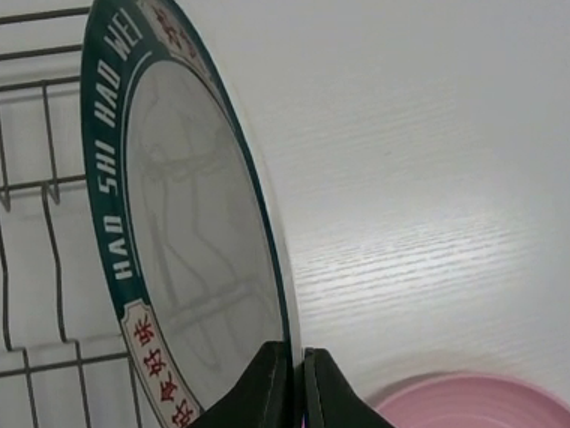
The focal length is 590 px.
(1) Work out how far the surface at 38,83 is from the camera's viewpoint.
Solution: Approximately 385 mm
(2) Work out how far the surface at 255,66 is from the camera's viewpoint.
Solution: Approximately 395 mm
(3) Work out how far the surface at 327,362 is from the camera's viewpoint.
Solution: Approximately 126 mm
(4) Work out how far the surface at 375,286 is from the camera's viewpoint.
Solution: Approximately 376 mm
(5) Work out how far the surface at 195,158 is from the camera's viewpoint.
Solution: Approximately 193 mm
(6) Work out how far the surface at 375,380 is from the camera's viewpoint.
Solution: Approximately 366 mm
